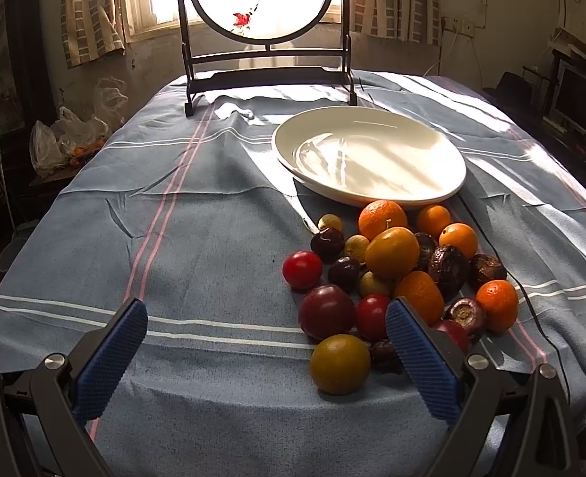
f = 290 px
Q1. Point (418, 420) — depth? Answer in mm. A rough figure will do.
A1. 139

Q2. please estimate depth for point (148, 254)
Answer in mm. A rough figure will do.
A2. 255

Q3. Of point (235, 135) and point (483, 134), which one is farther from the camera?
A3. point (483, 134)

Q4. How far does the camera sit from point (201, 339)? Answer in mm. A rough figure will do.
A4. 198

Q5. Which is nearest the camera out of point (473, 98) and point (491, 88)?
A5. point (473, 98)

